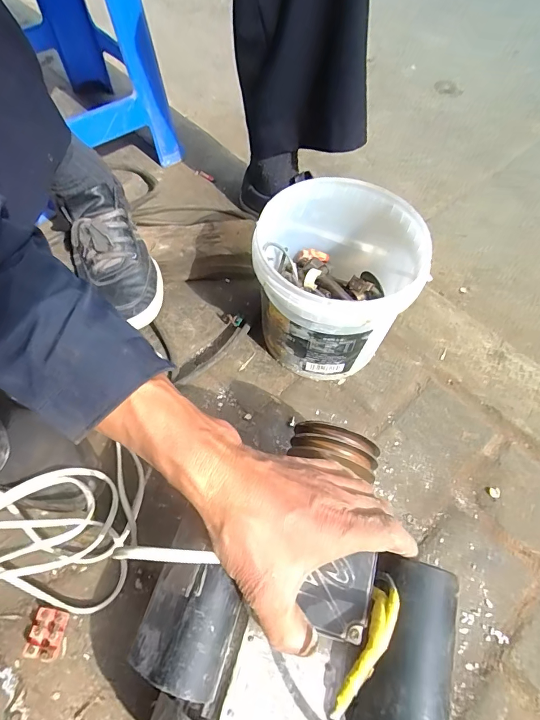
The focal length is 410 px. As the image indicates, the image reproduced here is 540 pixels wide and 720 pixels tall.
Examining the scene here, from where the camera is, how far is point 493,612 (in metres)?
0.46

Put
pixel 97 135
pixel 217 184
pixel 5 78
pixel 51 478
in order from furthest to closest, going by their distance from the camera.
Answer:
1. pixel 217 184
2. pixel 97 135
3. pixel 51 478
4. pixel 5 78

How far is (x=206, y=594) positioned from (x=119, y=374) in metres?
0.16

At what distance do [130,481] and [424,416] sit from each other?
400 millimetres

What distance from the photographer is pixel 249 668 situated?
0.29 m

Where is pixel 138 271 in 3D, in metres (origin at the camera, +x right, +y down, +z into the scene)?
(-0.176, -0.119, 0.543)

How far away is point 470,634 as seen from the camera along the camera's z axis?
1.462 feet

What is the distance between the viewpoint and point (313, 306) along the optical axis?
42.7 cm

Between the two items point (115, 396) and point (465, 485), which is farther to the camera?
point (465, 485)

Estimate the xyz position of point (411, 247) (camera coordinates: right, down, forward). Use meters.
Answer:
(0.172, -0.137, 0.493)

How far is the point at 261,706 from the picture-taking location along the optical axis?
276 millimetres

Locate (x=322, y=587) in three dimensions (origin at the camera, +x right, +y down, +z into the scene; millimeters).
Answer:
(36, 154, 274)

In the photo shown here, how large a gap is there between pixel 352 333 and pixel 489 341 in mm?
302

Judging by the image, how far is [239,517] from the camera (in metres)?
0.25

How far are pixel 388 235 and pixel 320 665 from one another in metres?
0.49

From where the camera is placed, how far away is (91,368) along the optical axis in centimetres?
26.4

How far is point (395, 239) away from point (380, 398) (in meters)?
0.22

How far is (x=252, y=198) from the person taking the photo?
2.399 feet

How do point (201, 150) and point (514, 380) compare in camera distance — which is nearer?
point (514, 380)

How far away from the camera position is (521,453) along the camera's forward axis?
547 mm

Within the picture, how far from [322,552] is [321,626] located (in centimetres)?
5.2

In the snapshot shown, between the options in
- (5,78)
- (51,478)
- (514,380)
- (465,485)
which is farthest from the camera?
(514,380)

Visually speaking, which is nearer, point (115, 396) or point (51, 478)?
point (115, 396)
